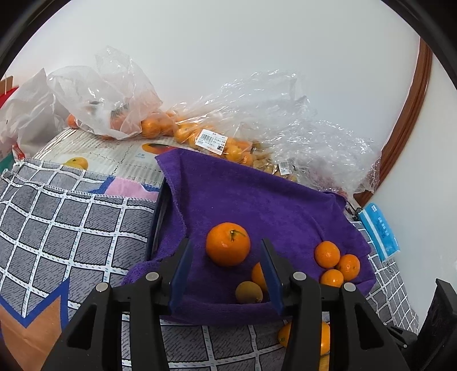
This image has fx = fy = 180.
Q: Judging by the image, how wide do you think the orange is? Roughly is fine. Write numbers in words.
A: Four centimetres
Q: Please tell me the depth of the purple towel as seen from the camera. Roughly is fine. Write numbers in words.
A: Twenty-seven centimetres
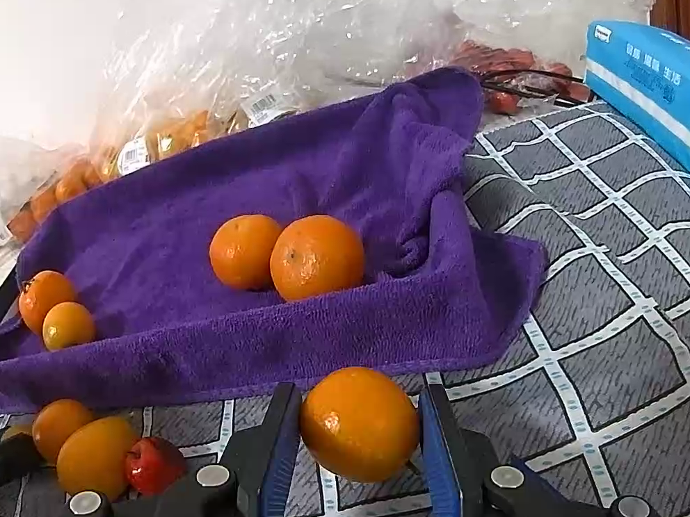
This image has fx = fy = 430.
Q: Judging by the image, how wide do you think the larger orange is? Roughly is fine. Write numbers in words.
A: Three centimetres
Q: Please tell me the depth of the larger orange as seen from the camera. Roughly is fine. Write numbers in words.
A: Ten centimetres
